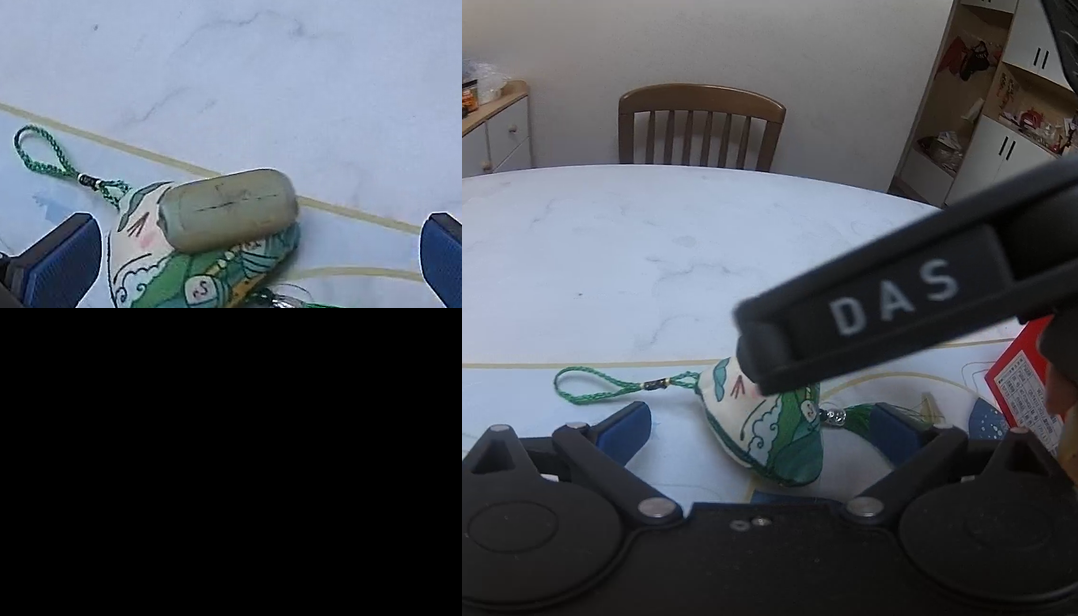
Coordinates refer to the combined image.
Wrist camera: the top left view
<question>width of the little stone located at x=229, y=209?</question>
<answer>Looks like 2.5 cm.</answer>
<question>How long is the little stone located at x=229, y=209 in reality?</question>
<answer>Roughly 5.0 cm.</answer>
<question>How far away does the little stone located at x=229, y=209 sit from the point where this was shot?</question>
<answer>20.7 cm or so.</answer>
